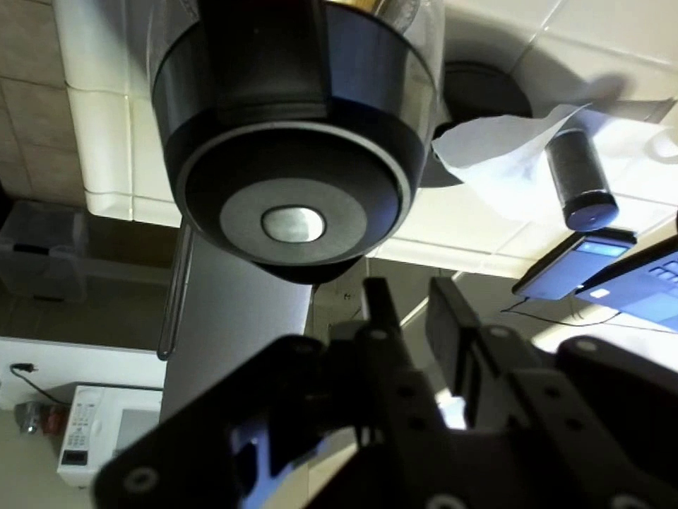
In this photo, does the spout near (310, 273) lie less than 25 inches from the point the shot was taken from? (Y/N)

Y

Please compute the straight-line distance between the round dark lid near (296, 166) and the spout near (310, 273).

3.5 inches

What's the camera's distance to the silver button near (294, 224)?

8.8 inches

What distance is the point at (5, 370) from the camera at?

68.2 inches

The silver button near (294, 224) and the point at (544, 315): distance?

31.6 inches

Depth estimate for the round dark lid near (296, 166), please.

7.7 inches

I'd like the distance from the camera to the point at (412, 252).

27.0 inches

